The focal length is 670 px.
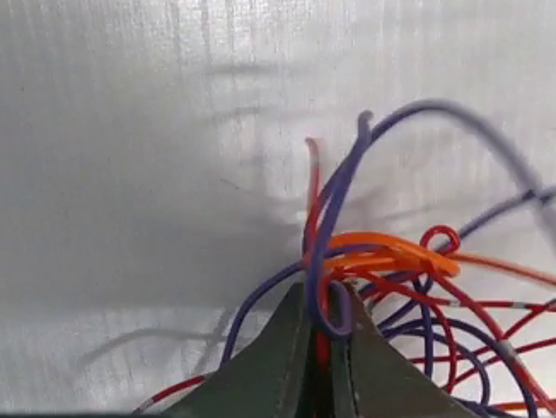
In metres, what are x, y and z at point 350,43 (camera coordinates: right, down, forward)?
(0.014, -0.032, 0.128)

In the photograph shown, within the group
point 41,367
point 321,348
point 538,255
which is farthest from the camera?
point 538,255

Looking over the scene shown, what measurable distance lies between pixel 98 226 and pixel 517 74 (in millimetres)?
93

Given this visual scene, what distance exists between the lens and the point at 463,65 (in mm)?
138

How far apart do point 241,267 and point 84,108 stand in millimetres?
45

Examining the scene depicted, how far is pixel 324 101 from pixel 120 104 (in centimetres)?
3.9

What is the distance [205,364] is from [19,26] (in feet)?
0.25

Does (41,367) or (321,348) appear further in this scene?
(41,367)

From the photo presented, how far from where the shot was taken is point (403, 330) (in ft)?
0.52

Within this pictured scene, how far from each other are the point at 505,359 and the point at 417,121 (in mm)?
73

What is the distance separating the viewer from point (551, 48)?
0.14 m

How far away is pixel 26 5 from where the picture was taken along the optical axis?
0.356ft

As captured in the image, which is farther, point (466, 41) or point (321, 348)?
point (466, 41)

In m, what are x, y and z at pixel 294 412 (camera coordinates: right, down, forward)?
(0.002, 0.024, 0.079)

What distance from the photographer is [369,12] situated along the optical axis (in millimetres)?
127

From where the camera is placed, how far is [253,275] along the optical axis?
0.464ft

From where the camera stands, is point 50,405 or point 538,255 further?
point 538,255

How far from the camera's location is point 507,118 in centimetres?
14.7

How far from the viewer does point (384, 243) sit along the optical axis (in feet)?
0.48

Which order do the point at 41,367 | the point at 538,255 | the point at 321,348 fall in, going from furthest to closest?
the point at 538,255
the point at 41,367
the point at 321,348

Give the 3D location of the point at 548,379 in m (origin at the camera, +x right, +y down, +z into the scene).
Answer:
(0.079, 0.050, 0.189)

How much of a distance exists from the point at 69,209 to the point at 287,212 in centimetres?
4.2

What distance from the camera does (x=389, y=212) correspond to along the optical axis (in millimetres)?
146
